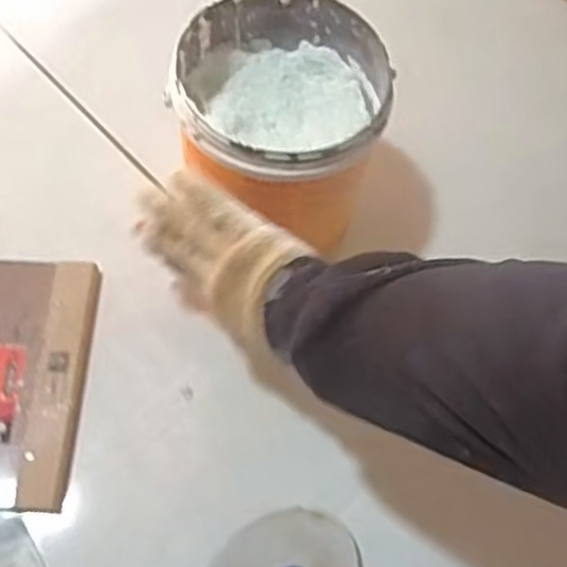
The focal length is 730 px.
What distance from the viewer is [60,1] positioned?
763 millimetres

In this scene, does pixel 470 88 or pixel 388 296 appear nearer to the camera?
pixel 388 296

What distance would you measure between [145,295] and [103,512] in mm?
175

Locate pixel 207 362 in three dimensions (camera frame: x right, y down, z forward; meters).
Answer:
(-0.061, 0.065, 0.587)

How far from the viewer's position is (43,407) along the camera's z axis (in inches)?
21.71

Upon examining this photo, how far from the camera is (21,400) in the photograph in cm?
55.3

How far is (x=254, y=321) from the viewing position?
1.544ft

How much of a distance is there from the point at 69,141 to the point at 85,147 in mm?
16

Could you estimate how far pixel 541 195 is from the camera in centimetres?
65.8

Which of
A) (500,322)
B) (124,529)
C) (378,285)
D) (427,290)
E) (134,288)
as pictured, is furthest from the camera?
(134,288)

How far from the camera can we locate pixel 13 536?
20.15 inches

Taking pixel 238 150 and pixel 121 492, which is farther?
pixel 121 492

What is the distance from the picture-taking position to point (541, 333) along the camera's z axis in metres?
0.270

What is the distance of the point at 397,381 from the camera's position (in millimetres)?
352

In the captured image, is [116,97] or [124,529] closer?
[124,529]

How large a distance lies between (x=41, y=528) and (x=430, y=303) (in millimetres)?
346

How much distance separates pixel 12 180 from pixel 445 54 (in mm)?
443

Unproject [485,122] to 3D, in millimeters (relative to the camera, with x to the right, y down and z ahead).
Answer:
(194, -153, 714)

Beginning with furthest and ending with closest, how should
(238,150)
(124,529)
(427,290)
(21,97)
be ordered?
(21,97) > (124,529) > (238,150) > (427,290)

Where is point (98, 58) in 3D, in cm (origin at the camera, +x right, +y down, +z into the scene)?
(-18.1, -21.8, 73.5)

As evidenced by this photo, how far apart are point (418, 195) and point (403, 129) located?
4.18 inches

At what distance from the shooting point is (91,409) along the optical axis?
55.9 centimetres

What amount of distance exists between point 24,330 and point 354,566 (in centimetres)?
30.9
